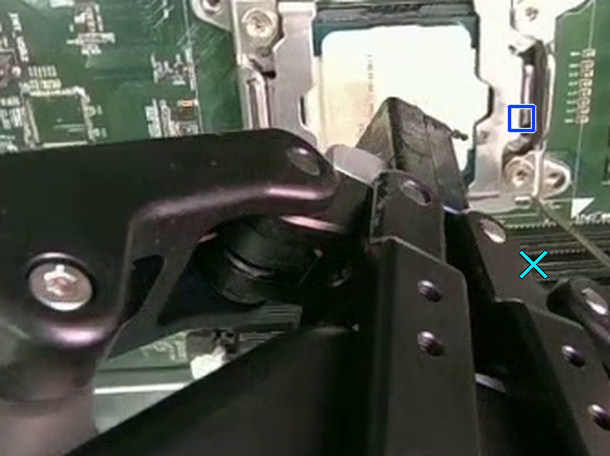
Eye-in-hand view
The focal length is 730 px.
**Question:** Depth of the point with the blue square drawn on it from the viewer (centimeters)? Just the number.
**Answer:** 19.7

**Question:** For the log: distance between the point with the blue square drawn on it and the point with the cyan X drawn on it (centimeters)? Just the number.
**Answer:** 5.4

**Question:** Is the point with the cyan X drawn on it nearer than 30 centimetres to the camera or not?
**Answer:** yes

